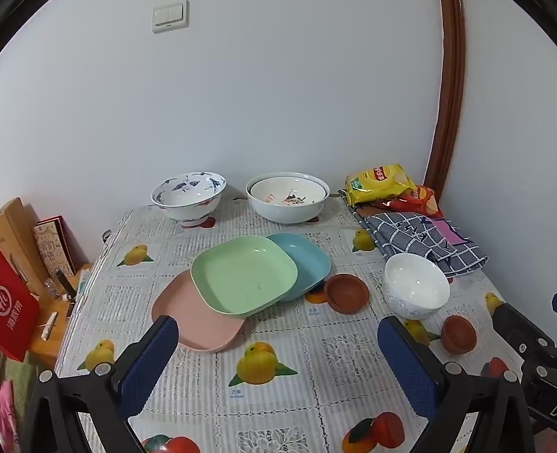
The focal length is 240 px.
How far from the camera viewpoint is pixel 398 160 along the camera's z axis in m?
0.681

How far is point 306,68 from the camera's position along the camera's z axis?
0.509m

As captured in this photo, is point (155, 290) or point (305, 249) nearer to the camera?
point (155, 290)

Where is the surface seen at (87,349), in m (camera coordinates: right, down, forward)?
(-0.305, 0.184, 0.250)

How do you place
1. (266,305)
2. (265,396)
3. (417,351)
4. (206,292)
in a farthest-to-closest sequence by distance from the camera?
(206,292), (266,305), (265,396), (417,351)

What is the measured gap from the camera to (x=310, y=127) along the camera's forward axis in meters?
0.597

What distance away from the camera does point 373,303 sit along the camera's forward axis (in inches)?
14.21

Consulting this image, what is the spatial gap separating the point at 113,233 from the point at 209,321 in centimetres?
38.9

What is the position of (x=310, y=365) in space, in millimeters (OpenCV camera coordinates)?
(43, 181, 273)

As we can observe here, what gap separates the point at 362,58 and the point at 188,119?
19.11 inches

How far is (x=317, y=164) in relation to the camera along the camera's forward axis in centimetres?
65.5

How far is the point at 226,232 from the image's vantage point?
51.0cm

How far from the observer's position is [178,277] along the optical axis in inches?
14.19

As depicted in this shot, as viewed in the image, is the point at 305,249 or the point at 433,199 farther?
the point at 433,199

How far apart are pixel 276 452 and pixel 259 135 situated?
63.9 cm

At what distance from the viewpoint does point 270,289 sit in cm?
33.9

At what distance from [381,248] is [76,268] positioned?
96.2cm

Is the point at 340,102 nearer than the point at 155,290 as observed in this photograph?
No

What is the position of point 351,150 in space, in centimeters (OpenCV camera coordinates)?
(20.9, -22.2, 64.7)

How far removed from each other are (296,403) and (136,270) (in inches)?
14.52

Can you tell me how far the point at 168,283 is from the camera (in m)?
0.382

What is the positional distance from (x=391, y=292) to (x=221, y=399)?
10.87 inches

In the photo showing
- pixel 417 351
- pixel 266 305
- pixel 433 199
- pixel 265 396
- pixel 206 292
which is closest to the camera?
pixel 417 351
